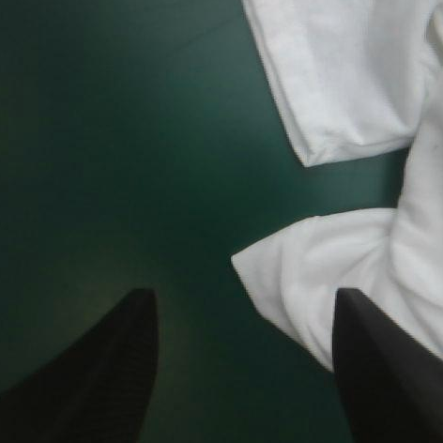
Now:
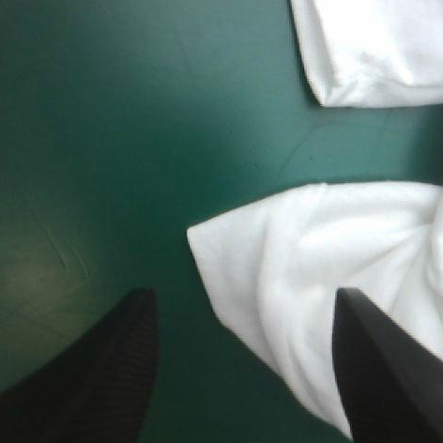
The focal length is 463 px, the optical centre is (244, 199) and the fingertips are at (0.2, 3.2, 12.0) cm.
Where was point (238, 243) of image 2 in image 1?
[265, 262]
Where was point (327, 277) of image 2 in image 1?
[326, 279]
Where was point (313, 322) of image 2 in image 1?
[322, 308]
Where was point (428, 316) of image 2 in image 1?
[395, 297]
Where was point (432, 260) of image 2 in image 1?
[391, 260]
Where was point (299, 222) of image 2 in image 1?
[303, 244]
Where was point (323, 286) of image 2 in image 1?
[325, 285]
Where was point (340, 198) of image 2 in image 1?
[328, 225]
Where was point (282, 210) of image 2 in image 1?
[290, 237]
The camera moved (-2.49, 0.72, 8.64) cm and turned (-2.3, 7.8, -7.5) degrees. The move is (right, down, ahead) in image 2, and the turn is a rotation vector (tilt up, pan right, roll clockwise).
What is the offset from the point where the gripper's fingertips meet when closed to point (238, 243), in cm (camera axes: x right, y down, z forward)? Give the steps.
Same point in image 1: (265, 262)
Lens distortion: small
Without the rotation = (265, 262) rotated by (2.3, -7.8, 7.5) degrees = (195, 241)
Parallax in x = 195 - 238 = -43 px
Pixels from centre = 195 - 244 = -49 px
Depth = (focal length * move right - pixels from centre * move ahead) / parallax = (463 * (-2.49) - (-49) * 8.64) / (-43) = (-1152.87 - (-423.36)) / (-43) = -729.51 / (-43) = 17.0 cm
Right of the camera = (x - centre x) * depth / focal length = (238 - 244) * 17.0 / 463 = -0.2 cm
Down from the camera = (y - centre y) * depth / focal length = (243 - 199) * 17.0 / 463 = 1.6 cm
Offset = (right, down, depth) - fingertips = (-0.2, 1.6, 17.0) - (0.2, 3.2, 12.0) = (-0.4, -1.6, 5.0) cm
Between the fingers? no
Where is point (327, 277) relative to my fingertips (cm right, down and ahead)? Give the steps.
Same point in image 1: (326, 279)
Lens distortion: small
Without the rotation = (326, 279) rotated by (2.3, -7.8, 7.5) degrees = (252, 265)
Parallax in x = 252 - 327 = -75 px
Pixels from centre = 252 - 244 = 8 px
Depth = (focal length * move right - pixels from centre * move ahead) / parallax = (463 * (-2.49) - 8 * 8.64) / (-75) = (-1152.87 - 69.12) / (-75) = -1221.99 / (-75) = 16.3 cm
Right of the camera = (x - centre x) * depth / focal length = (327 - 244) * 16.3 / 463 = 2.9 cm
Down from the camera = (y - centre y) * depth / focal length = (277 - 199) * 16.3 / 463 = 2.7 cm
Offset = (right, down, depth) - fingertips = (2.9, 2.7, 16.3) - (0.2, 3.2, 12.0) = (2.7, -0.5, 4.3) cm
Between the fingers? no
